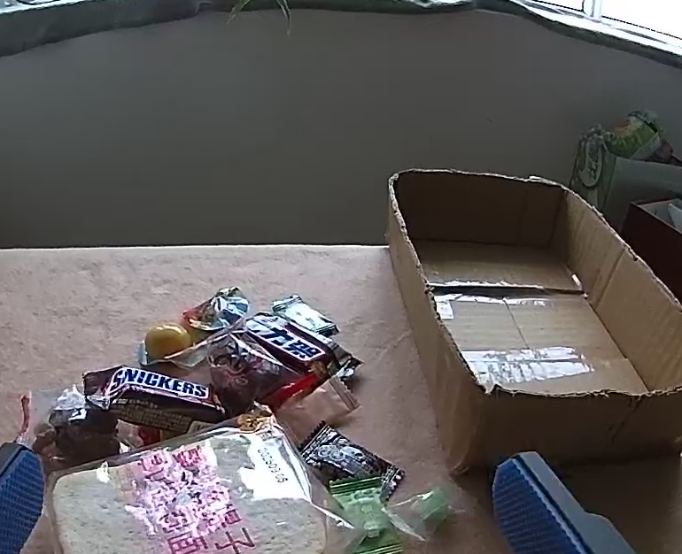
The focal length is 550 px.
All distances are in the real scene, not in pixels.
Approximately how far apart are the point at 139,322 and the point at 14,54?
62.3 cm

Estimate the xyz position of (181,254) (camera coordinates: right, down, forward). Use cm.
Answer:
(-12.9, -1.9, 43.1)

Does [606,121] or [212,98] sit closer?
[212,98]

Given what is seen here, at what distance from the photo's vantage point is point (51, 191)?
0.812 m

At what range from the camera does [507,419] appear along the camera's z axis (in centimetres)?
23.6

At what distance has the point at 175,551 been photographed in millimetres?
173

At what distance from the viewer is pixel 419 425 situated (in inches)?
11.67

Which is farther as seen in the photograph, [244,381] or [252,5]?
[252,5]

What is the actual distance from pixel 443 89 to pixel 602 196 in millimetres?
326

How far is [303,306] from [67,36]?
624 millimetres

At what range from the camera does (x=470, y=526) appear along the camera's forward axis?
0.781ft

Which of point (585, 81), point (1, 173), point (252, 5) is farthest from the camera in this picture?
point (585, 81)

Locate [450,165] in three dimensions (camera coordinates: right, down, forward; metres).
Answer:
(0.187, -0.188, 0.898)

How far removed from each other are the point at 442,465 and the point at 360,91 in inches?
26.08

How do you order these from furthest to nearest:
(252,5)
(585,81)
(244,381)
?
(585,81) → (252,5) → (244,381)

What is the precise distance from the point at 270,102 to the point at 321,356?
0.582 meters

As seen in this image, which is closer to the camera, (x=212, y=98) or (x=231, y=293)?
(x=231, y=293)

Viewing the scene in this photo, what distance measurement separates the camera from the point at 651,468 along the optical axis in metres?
0.270

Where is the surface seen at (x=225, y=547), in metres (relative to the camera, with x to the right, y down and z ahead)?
(-0.039, 0.097, 0.175)

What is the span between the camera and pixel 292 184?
0.874m

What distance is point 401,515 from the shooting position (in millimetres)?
236

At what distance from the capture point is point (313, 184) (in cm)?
88.0

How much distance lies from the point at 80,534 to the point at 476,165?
33.49 inches
